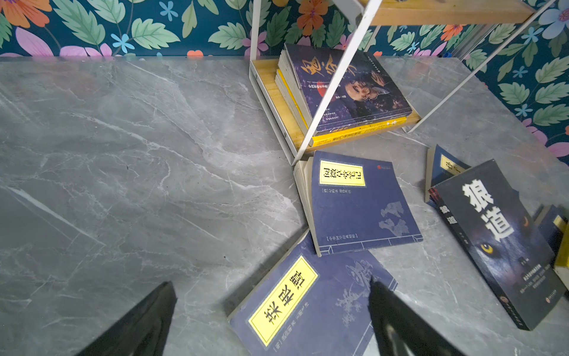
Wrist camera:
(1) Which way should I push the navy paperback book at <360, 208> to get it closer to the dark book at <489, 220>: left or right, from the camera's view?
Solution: right
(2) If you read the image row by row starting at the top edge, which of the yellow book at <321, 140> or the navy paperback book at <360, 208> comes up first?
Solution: the yellow book
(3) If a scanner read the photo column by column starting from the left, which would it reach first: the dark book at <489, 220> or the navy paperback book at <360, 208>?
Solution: the navy paperback book
